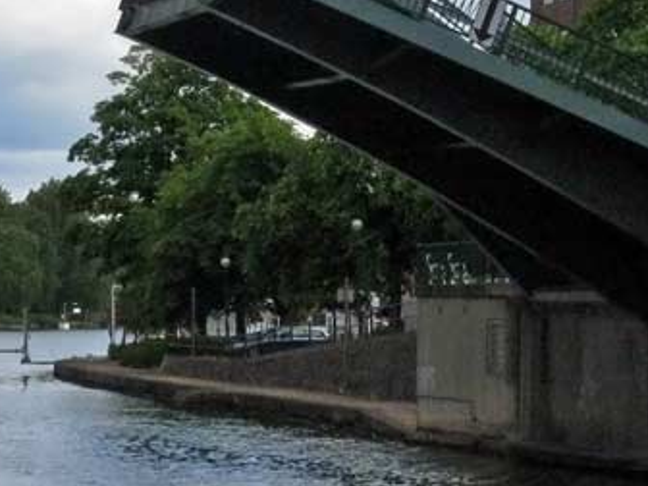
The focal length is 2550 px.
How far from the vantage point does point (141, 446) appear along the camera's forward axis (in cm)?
4748

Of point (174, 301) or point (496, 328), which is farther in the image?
point (174, 301)

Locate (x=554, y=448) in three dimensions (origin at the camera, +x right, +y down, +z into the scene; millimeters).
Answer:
(3667, 3279, 41456)

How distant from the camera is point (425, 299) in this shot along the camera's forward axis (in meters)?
48.6

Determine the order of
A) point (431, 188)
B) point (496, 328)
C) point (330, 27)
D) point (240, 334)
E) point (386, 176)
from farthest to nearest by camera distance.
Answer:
1. point (240, 334)
2. point (386, 176)
3. point (496, 328)
4. point (431, 188)
5. point (330, 27)

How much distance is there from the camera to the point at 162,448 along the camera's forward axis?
4682cm

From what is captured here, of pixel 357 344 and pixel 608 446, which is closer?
pixel 608 446

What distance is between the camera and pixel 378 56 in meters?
30.8

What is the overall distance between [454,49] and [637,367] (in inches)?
424

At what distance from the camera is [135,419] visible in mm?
57172

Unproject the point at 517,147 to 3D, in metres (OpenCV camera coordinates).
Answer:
(2.43, -1.21, 32.47)

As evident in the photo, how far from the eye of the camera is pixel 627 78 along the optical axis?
32.2m

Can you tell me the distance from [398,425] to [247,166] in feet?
72.0

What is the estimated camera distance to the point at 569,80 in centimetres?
3108

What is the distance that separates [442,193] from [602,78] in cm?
561

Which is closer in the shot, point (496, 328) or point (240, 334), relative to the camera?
point (496, 328)

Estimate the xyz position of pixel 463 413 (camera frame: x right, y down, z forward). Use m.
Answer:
(2.52, 3.09, 46.81)

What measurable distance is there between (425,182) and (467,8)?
21.1ft

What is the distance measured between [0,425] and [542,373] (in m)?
16.1

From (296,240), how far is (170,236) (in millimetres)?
12544

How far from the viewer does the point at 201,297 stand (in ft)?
255

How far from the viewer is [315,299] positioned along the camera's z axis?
65.3m

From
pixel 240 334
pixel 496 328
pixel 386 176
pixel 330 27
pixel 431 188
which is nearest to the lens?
pixel 330 27
